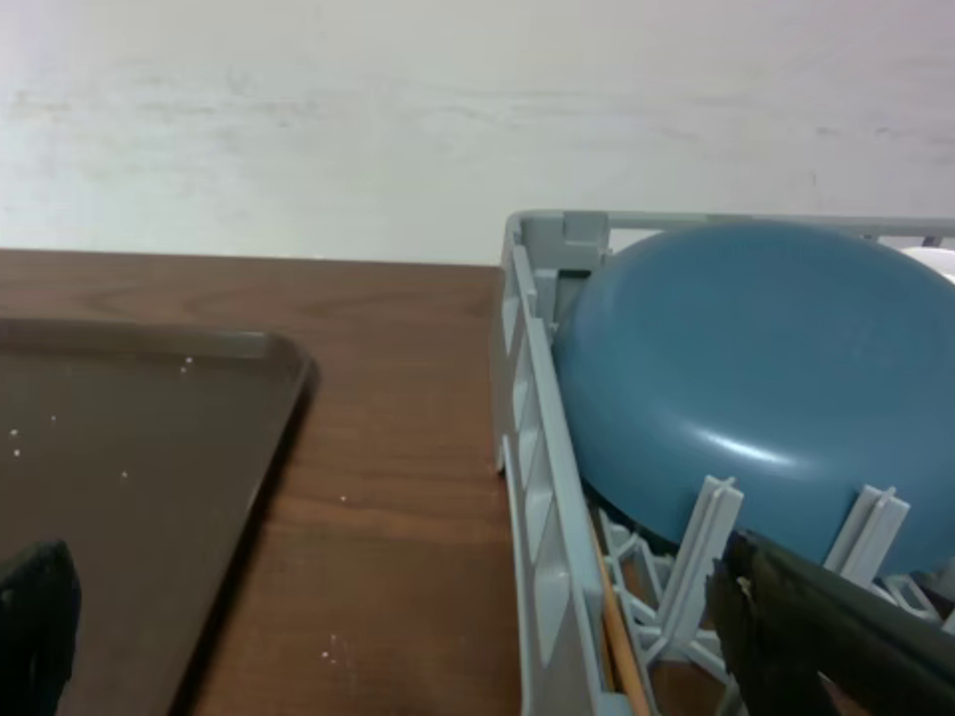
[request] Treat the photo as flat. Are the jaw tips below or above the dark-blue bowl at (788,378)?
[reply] below
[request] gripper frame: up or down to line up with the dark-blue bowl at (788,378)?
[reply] down
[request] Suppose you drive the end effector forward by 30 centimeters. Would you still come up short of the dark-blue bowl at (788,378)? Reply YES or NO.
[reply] NO
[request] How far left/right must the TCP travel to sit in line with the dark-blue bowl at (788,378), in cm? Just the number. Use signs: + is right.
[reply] 15.8
